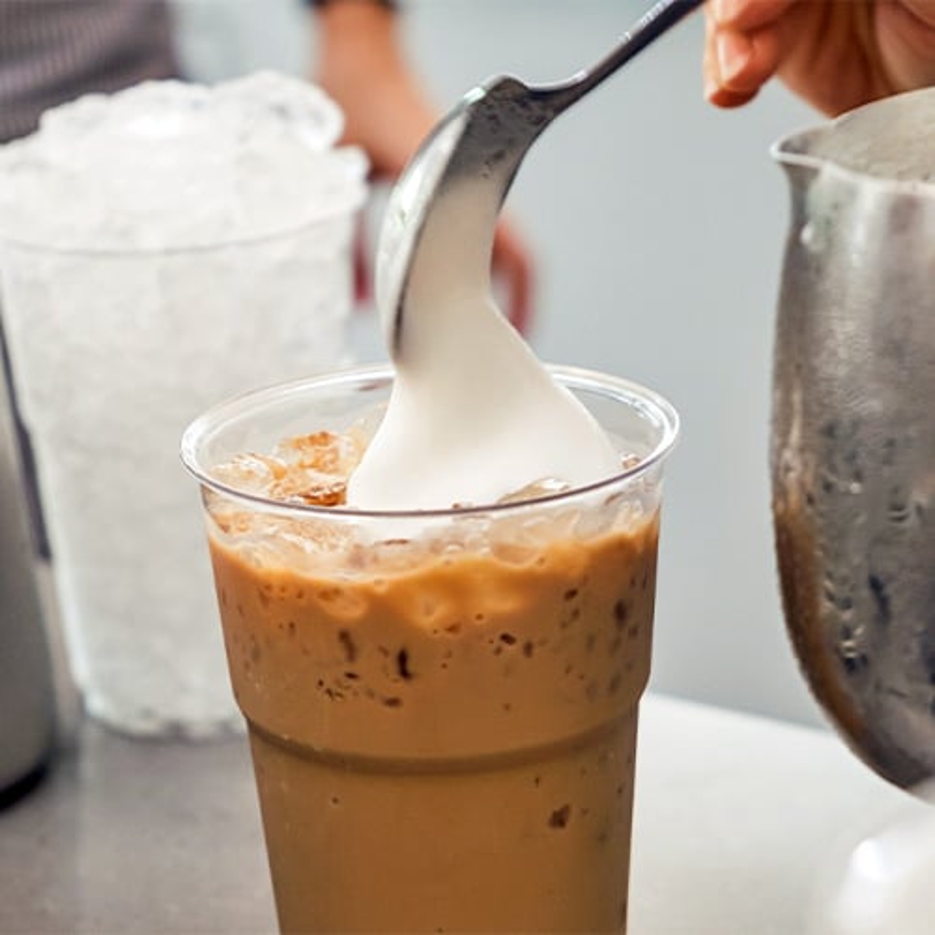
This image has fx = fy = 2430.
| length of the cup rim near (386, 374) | 97 mm. |
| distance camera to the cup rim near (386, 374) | 502 mm. |
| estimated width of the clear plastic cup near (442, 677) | 105 mm. |
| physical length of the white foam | 57 mm. |
